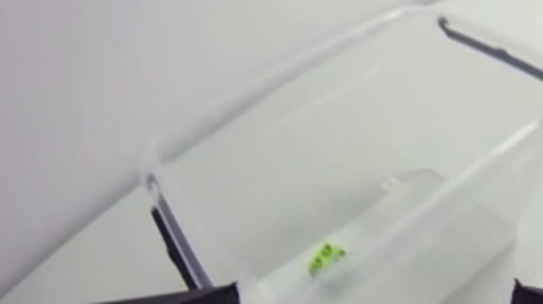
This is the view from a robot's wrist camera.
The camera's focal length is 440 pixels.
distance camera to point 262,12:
60.3 cm
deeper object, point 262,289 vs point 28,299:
point 28,299
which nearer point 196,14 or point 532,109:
point 532,109
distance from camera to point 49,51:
45.6 cm
